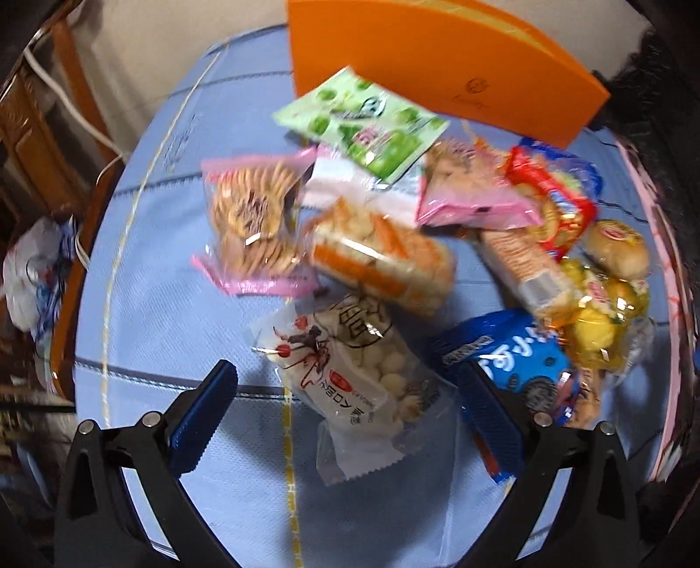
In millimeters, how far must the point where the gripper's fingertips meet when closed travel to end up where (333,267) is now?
48

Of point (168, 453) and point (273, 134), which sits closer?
point (168, 453)

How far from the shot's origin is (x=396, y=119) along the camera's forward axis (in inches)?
6.72

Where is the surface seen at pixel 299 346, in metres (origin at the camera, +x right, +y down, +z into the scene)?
(-0.024, 0.029, 0.133)

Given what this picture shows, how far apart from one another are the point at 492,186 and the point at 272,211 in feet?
0.444

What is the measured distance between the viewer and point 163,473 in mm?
42

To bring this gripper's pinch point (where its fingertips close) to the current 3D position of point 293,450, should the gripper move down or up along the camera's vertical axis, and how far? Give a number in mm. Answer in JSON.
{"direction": "down", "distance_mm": 65}

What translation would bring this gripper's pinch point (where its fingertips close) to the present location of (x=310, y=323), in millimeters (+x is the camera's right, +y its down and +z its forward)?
(-19, -16, 8)

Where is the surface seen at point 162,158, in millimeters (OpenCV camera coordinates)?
(-184, -129, 197)

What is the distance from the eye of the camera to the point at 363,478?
0.138m

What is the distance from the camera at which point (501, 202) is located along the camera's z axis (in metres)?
0.134

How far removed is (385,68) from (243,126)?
0.141m

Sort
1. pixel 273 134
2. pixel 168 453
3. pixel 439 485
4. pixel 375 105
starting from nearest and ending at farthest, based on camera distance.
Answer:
pixel 168 453 < pixel 439 485 < pixel 375 105 < pixel 273 134

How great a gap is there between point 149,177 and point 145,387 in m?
0.189

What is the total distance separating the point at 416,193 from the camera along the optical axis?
16.6 cm

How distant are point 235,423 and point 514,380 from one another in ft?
0.564

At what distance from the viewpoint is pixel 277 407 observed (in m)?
0.148

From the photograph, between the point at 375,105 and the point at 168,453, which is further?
the point at 375,105

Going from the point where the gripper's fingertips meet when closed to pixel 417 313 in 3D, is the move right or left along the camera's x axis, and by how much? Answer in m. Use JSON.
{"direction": "right", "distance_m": 0.038}

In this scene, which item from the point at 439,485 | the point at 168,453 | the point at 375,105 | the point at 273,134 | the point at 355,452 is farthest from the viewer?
the point at 273,134

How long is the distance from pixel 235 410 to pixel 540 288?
0.651ft

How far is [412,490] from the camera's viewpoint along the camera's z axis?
13.6cm

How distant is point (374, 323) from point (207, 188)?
0.137 metres

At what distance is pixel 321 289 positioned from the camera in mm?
168

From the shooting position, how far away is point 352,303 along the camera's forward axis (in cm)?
13.9

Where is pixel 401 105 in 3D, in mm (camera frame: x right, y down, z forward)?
(43, -147, 176)

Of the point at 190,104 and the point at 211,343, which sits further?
the point at 190,104
